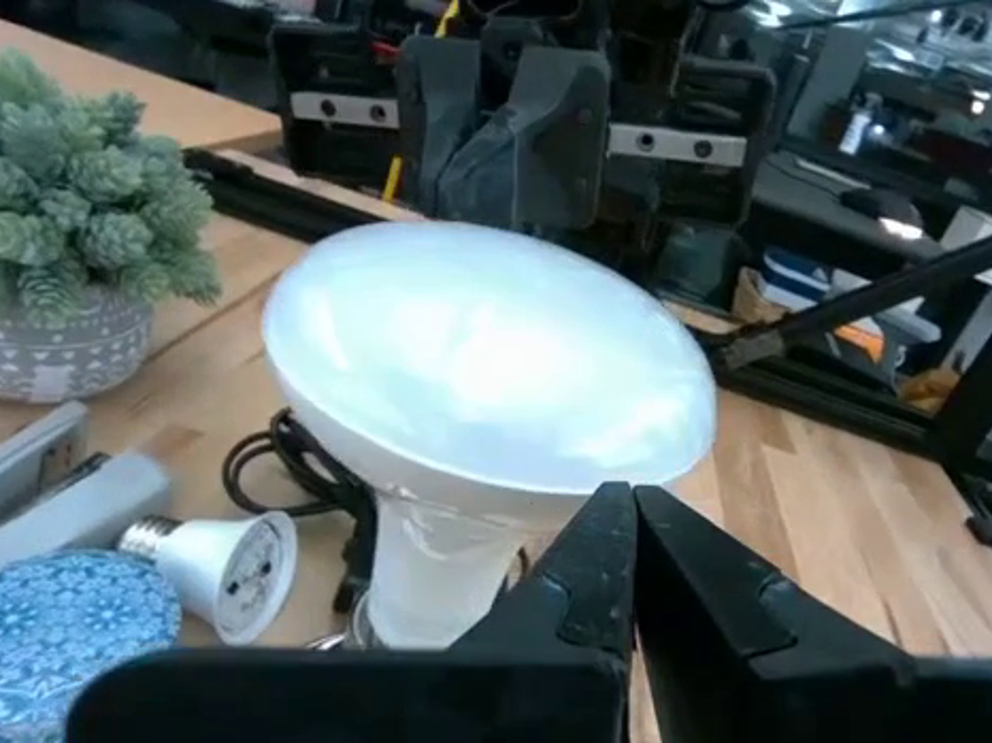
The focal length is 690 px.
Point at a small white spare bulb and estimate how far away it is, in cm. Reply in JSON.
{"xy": [213, 569], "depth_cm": 23.5}
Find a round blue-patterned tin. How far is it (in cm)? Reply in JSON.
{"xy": [41, 631], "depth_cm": 19.0}
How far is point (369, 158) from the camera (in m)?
0.270
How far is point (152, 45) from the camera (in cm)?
210.6
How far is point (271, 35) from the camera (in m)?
0.243
